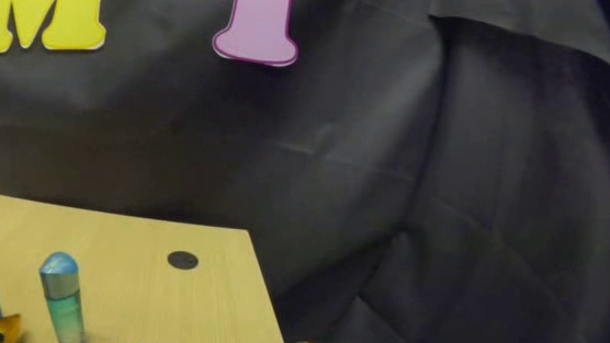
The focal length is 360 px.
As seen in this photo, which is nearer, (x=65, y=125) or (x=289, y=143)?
(x=65, y=125)

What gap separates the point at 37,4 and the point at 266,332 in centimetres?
81.7

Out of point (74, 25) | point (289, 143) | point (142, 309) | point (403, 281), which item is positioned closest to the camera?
point (142, 309)

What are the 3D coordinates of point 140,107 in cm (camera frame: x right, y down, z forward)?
(-30.7, -14.4, 59.7)

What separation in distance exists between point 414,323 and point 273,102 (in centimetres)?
83.9

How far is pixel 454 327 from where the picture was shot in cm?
83.3

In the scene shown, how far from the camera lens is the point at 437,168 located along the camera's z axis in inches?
36.40

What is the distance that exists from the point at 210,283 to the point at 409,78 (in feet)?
2.329

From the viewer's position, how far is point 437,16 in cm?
81.2

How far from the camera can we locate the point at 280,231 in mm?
829

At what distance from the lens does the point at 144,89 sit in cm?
58.3

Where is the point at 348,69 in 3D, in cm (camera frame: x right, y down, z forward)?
(10.7, -26.0, 75.1)

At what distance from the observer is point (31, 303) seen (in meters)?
0.339

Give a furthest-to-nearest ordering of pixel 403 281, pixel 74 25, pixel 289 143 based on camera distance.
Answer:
pixel 403 281 → pixel 289 143 → pixel 74 25

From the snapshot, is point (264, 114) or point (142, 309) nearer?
point (142, 309)

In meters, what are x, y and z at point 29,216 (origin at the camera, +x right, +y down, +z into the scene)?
(-0.560, 0.099, 0.537)

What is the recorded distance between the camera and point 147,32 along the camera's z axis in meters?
0.543

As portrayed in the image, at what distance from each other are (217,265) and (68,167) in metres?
0.399

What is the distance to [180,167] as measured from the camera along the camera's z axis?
0.676m

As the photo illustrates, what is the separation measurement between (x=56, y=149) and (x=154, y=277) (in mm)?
380

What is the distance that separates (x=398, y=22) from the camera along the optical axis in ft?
2.515

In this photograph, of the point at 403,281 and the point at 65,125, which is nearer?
the point at 65,125

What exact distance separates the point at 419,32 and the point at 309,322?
1.035 metres
